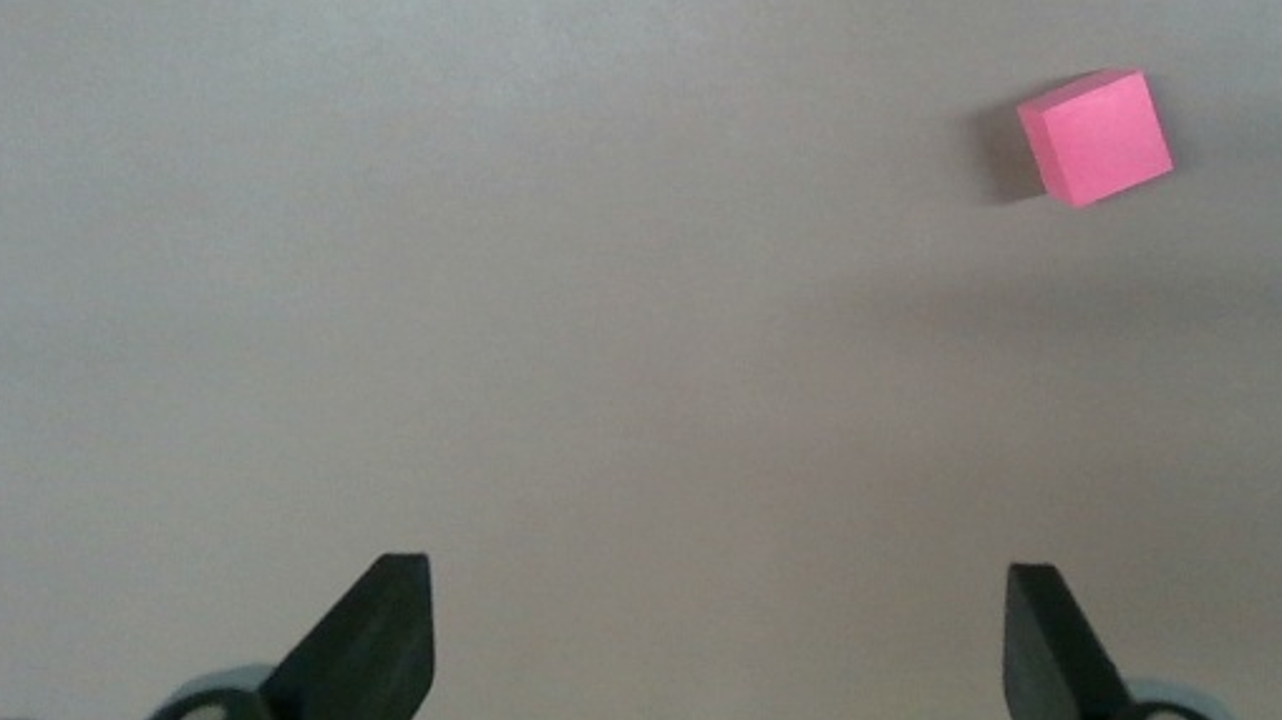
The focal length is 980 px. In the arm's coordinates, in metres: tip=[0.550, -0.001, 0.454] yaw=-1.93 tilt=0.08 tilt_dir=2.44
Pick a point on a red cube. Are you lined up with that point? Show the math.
Red cube: at (1094, 139)
Going straight down, the gripper lands at: (783, 233)
Gap right in the picture ≈ 0.176 m
Gap up in the picture ≈ 0.058 m
Picture right, in the arm's axes = (cos(yaw), sin(yaw)) = (cos(-1.93), sin(-1.93)) = (-0.352, -0.936)
Picture up, in the arm's axes = (-sin(yaw), cos(yaw)) = (0.936, -0.352)
Move = gap right × picture right + gap up × picture up = 0.176 × (-0.352, -0.936) + 0.058 × (0.936, -0.352) = (-0.008, -0.185) m
New position = tip + move = (0.550, -0.001) + (-0.008, -0.185) = (0.542, -0.186) m
Distance to move = √((-0.008)² + (-0.185)²) = 0.185 m
Lined up (within 0.02 m)? 0.185 ≥ 0.02, so no
